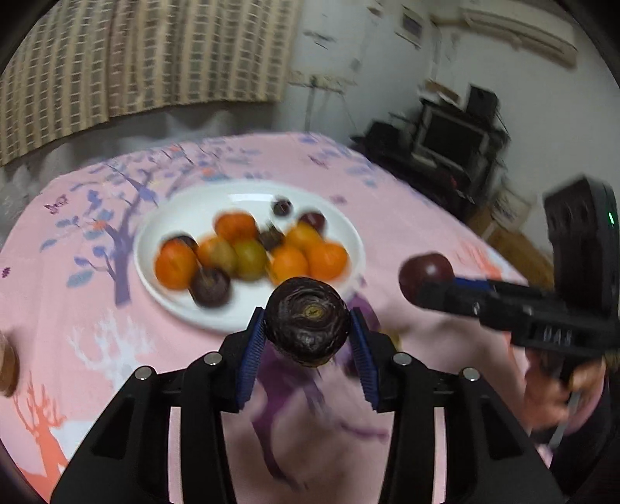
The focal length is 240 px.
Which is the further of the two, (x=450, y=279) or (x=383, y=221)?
(x=383, y=221)

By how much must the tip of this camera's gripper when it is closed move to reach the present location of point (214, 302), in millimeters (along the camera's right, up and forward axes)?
(-76, -5, 56)

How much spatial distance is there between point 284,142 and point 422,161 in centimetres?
86.2

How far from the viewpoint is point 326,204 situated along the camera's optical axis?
32.9 centimetres

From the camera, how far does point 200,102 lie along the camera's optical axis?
2.668 ft

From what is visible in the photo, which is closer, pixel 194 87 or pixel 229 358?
pixel 229 358

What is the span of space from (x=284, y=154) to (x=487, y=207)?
1246mm

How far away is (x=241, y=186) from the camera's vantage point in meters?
0.34

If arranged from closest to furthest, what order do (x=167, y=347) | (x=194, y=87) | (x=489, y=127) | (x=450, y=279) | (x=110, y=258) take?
(x=450, y=279), (x=167, y=347), (x=110, y=258), (x=194, y=87), (x=489, y=127)

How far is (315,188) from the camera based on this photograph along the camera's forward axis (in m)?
0.43

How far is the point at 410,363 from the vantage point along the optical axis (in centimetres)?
7.2

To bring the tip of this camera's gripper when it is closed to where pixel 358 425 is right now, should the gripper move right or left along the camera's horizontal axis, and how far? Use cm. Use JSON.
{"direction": "right", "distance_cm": 3.9}

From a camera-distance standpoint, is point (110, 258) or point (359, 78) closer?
point (110, 258)

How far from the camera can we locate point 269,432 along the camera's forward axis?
134 millimetres

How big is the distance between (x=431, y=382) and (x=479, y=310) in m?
0.07

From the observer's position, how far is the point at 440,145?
122.3 centimetres

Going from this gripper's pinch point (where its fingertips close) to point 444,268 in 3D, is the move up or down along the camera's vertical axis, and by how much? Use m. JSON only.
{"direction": "up", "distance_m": 0.026}

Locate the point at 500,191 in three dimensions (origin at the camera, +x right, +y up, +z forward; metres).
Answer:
(1.084, 0.358, 0.968)

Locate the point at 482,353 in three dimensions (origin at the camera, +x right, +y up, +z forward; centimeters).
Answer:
(19.9, -11.0, 19.8)

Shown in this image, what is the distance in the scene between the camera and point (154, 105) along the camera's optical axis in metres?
0.63

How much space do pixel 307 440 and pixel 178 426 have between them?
0.09 metres

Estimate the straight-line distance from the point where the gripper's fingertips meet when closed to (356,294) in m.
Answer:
0.13

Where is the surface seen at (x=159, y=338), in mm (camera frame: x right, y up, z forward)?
(-126, -72, 168)

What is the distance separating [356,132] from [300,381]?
1.44 m

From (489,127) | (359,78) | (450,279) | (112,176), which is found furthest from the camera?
(359,78)

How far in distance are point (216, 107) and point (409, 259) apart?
42.71 inches

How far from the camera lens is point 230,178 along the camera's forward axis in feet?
1.34
